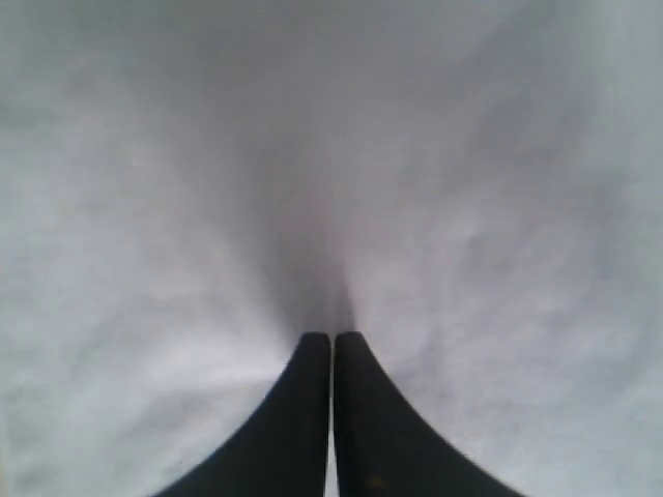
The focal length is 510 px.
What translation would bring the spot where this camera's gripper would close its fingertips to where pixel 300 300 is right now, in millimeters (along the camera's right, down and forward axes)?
(-6, -15, 0)

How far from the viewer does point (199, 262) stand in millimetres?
124

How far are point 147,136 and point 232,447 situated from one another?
0.083m

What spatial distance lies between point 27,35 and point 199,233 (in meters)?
0.070

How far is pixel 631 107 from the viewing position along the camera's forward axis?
0.379 feet

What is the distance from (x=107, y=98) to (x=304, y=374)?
86mm

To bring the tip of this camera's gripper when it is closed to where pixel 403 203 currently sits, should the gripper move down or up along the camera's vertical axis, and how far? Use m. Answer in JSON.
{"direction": "up", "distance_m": 0.038}

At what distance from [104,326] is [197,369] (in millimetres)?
25

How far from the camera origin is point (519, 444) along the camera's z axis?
11.2cm

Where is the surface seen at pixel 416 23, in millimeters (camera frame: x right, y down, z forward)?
(21, -49, 124)

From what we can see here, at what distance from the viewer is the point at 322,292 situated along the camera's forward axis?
0.120 m

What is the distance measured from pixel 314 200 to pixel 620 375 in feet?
0.253

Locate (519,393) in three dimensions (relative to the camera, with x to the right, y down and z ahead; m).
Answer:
(0.042, 0.037, 0.113)

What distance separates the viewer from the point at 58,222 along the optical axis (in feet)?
0.421

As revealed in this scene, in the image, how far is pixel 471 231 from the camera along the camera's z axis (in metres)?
0.116

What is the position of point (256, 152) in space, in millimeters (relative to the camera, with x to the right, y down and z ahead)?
(-18, -18, 124)

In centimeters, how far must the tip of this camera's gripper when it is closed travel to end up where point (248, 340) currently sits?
2.0

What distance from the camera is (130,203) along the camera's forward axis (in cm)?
12.6

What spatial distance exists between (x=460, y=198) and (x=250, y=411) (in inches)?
2.75

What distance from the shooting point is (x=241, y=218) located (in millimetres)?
123

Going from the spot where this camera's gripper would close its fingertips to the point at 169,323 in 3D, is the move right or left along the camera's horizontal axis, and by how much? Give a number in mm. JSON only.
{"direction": "left", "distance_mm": 38}

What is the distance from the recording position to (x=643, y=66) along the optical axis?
11.7 cm
